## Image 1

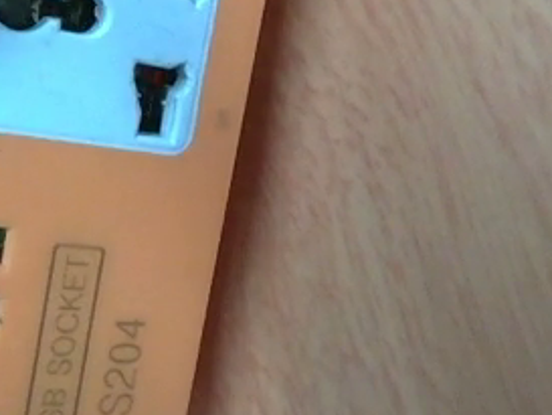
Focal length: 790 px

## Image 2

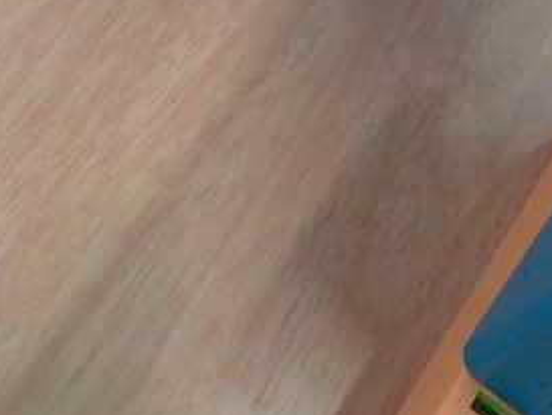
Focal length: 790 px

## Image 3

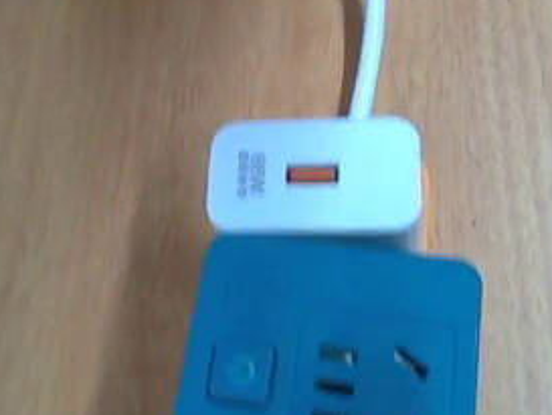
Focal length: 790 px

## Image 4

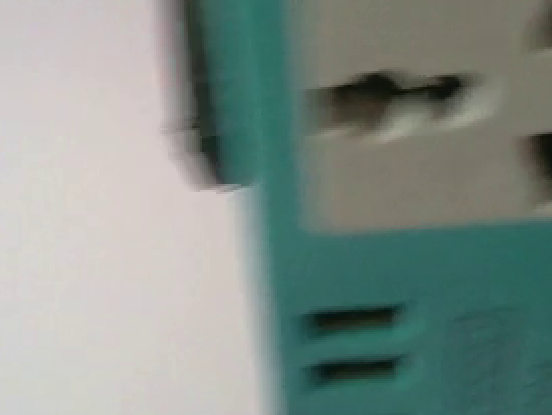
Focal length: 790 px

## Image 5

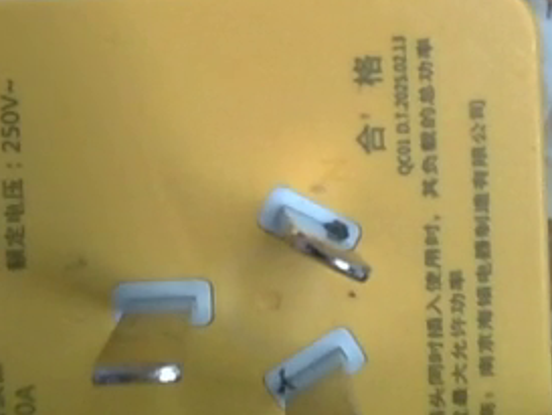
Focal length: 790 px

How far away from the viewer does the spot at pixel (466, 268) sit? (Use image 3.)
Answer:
It's about 6.6 inches away.
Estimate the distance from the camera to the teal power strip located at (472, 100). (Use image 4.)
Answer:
3.4 inches.
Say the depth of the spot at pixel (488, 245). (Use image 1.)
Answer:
About 4.4 inches from the camera.
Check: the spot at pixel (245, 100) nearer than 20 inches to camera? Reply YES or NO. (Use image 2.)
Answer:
YES
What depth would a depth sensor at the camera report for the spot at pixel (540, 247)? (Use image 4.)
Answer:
Approximately 3.9 inches.
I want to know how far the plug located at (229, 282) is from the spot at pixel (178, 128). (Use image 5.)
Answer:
The distance is about 0.6 inches.
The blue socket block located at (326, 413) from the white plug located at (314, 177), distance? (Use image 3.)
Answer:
About 2.1 inches.
